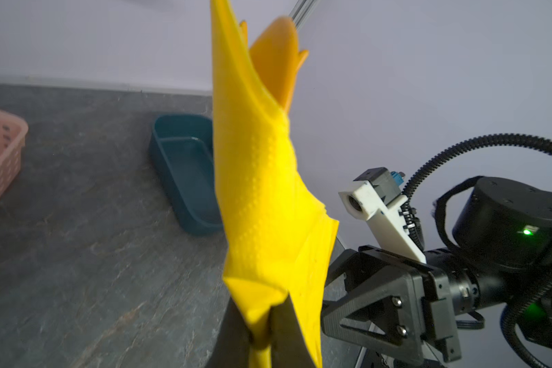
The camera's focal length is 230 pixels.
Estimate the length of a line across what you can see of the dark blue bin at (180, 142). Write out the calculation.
True size ≈ 23.5 cm
Edge pixels: (178, 114), (190, 233)
Size in the image = sqrt((190 - 178)^2 + (233 - 114)^2) = 120 px
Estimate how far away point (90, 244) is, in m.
0.33
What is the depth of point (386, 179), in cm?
22.1
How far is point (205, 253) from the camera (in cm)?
41.3
